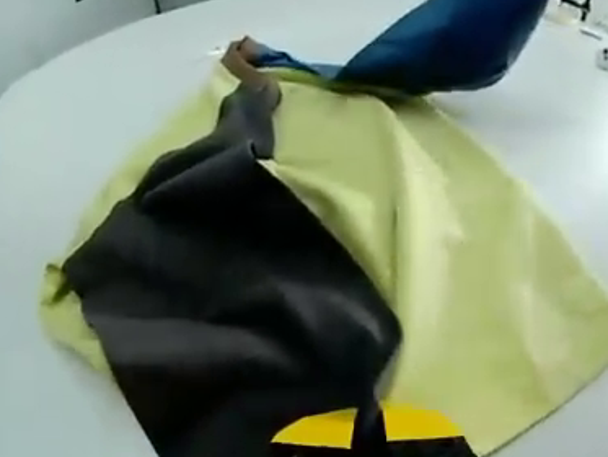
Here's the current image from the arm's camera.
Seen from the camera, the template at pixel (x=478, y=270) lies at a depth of 15.3cm.
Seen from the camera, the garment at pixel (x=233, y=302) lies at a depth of 13.3cm.
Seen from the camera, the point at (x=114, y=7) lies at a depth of 176.9cm.
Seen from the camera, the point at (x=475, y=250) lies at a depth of 16.2cm.
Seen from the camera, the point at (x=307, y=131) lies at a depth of 23.8cm.
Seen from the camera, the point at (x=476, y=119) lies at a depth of 26.0cm.
